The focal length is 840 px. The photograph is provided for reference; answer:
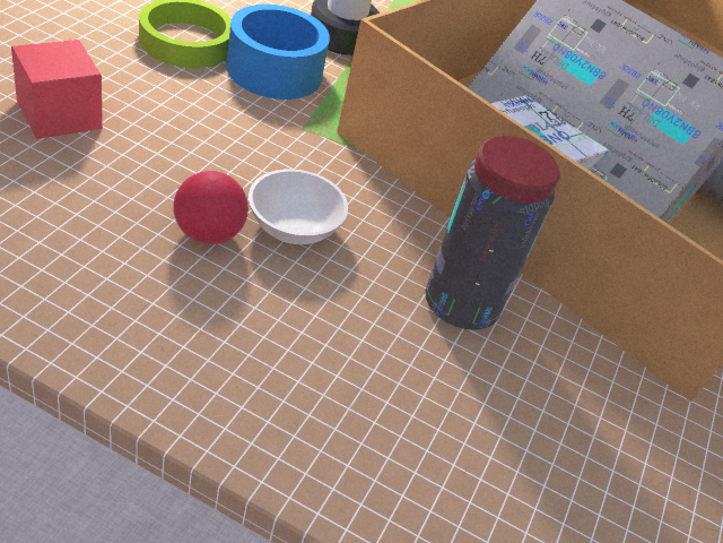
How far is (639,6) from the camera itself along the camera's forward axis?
1154 millimetres

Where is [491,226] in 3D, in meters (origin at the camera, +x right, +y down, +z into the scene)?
(0.090, -0.031, 0.575)

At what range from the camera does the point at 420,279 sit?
684mm

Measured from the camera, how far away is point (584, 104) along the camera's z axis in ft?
2.517

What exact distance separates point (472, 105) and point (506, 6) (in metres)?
0.268

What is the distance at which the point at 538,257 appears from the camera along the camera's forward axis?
0.693 meters

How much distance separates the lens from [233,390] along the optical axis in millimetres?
571

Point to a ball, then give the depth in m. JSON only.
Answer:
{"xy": [210, 207], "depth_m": 0.625}

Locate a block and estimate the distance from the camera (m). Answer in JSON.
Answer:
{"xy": [58, 87], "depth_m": 0.689}

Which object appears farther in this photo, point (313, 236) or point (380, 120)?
point (380, 120)

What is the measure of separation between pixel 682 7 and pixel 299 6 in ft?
1.746

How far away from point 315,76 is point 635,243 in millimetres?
369

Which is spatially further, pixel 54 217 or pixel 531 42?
pixel 531 42

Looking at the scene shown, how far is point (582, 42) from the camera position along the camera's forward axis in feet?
2.562

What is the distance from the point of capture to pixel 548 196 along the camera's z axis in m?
0.566

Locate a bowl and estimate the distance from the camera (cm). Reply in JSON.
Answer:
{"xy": [297, 206], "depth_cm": 71.1}

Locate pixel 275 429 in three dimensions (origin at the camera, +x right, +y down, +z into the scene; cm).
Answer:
(-5.7, 10.4, 55.6)

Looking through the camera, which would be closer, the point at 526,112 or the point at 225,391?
the point at 225,391

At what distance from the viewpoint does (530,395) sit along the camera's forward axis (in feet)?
2.032

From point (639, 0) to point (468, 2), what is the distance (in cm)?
45.0
